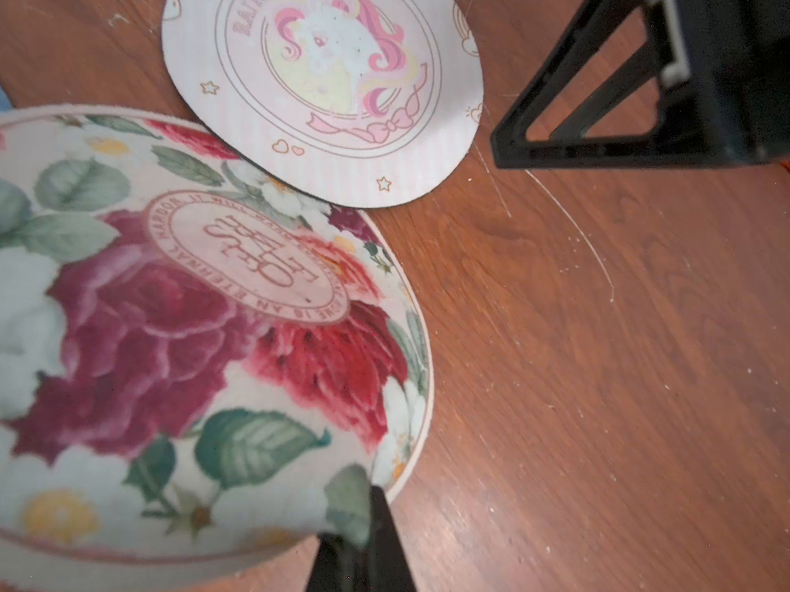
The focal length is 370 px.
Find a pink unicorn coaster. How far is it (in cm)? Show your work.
Pixel: (327, 74)
Edges: (171, 78), (483, 78)
Apparent span = 483 − 171 = 312 px
Actual span ≈ 17.7 cm
Depth = focal length × actual span ÷ apparent span = 370 × 17.7 ÷ 312 = 21.0 cm
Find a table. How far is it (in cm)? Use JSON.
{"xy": [641, 406], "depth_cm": 21.5}
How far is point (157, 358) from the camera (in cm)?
7.4
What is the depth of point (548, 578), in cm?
18.3
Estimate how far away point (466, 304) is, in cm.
19.9
